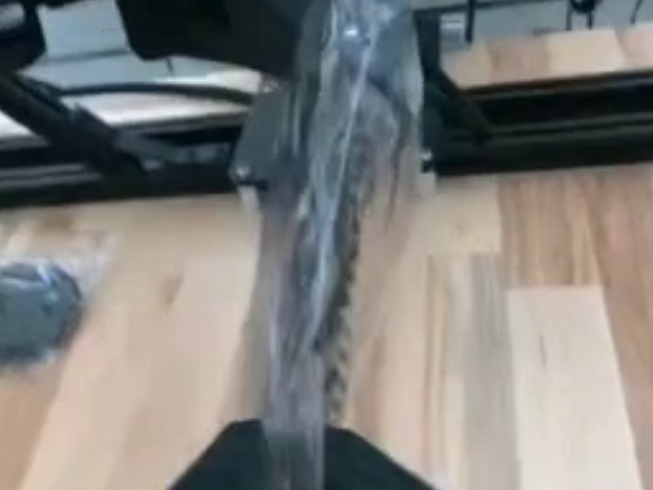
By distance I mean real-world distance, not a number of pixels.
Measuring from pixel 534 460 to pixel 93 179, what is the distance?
1.112ft

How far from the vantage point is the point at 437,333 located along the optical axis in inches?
16.01

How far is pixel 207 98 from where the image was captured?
0.631 metres

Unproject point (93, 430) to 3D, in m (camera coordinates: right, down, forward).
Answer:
(-0.112, 0.089, 0.381)

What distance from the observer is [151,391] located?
39.7cm

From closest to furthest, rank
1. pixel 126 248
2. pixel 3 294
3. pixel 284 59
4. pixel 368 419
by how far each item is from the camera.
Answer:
pixel 284 59, pixel 368 419, pixel 3 294, pixel 126 248

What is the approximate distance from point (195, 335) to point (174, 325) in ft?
0.050

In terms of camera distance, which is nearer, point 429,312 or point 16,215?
point 429,312

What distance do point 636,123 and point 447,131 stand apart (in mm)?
103

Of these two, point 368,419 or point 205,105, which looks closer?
point 368,419

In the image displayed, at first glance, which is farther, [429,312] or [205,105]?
[205,105]

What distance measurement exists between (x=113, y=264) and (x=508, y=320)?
0.756 ft

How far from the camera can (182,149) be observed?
21.10 inches

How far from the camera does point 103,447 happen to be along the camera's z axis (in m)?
0.371

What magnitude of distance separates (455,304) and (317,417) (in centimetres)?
33.0

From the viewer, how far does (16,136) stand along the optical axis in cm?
60.4

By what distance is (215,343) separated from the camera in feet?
1.377

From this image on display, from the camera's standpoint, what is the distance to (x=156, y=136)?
569mm

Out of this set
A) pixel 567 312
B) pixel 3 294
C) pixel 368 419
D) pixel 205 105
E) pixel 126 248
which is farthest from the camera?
pixel 205 105

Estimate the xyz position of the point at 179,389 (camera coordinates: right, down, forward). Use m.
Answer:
(-0.073, 0.071, 0.397)

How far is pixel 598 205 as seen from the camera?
47.0 centimetres

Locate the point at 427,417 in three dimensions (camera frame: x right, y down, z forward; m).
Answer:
(0.043, 0.075, 0.365)

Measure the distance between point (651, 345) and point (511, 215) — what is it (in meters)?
0.117
